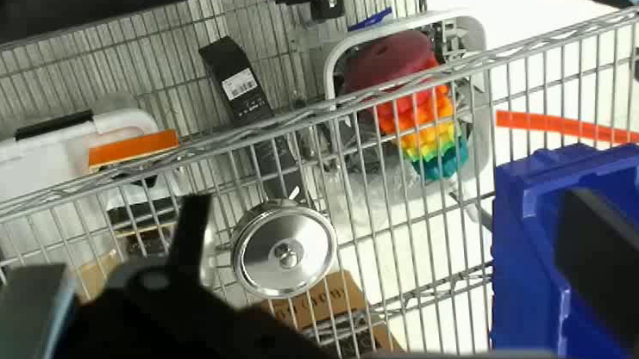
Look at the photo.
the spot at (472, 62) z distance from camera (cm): 63.0
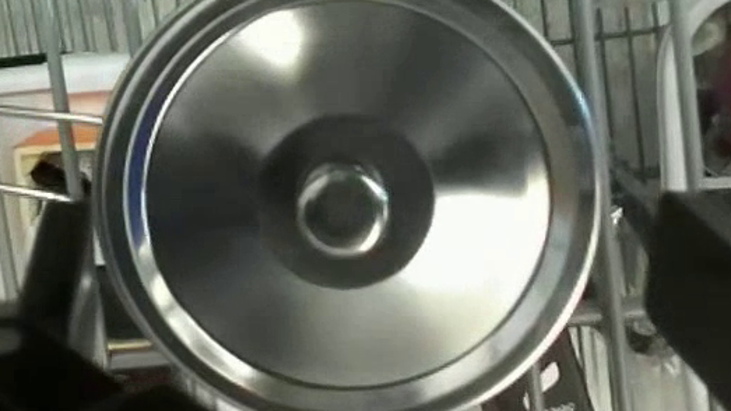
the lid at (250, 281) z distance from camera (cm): 23.0
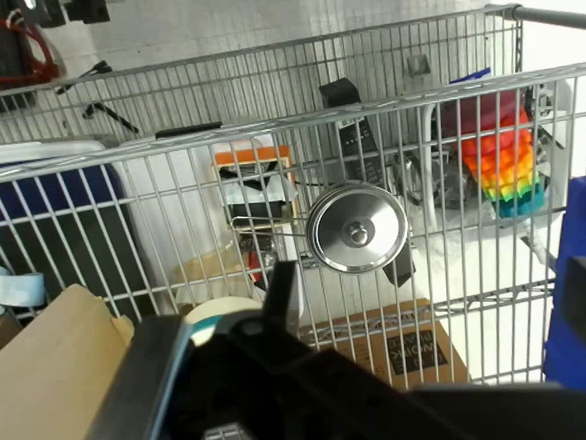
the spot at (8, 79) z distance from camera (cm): 104.4
